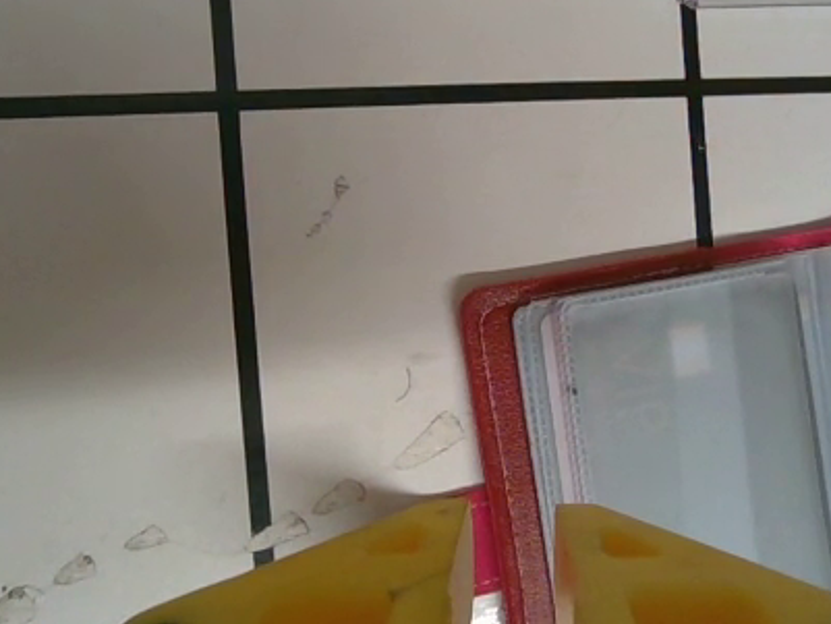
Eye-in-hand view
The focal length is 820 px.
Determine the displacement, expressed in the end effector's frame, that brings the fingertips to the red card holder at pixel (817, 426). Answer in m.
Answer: Right by 0.069 m, then down by 0.046 m, then forward by 0.078 m
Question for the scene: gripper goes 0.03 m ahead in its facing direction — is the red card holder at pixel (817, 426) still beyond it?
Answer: Yes
